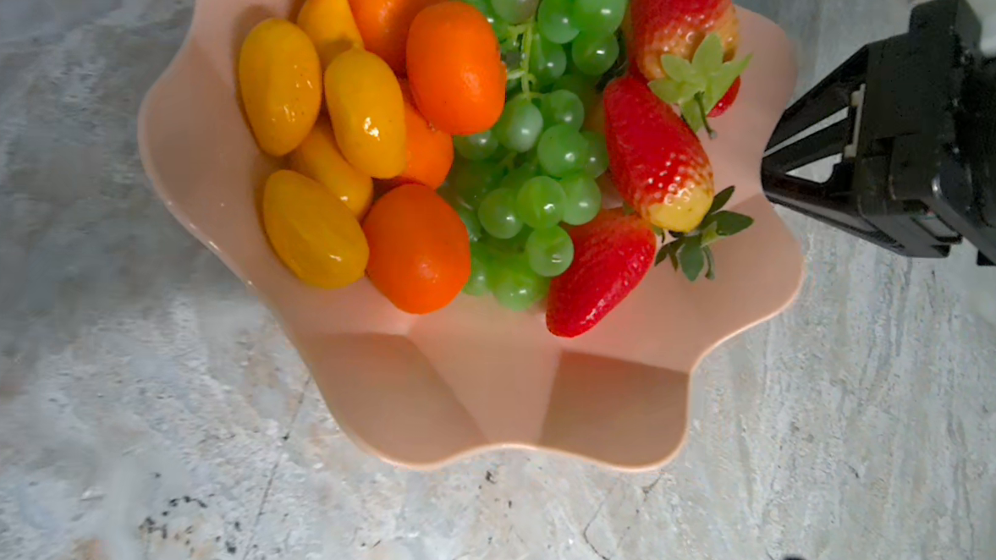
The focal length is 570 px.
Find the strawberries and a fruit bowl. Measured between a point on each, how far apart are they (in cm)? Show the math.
Strawberries: pixel (658, 155), depth ≈ 21.2 cm
Fruit bowl: pixel (475, 392), depth ≈ 19.4 cm
Offset across the image ≈ 10.4 cm
Depth offset = 21.2 - 19.4 = 1.8 cm
Total distance = sqrt(offset across the image^2 + depth offset^2) = sqrt(10.4^2 + 1.8^2) = 10.6 cm
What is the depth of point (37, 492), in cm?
18.1
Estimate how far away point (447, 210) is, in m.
0.203
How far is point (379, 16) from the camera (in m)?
0.209
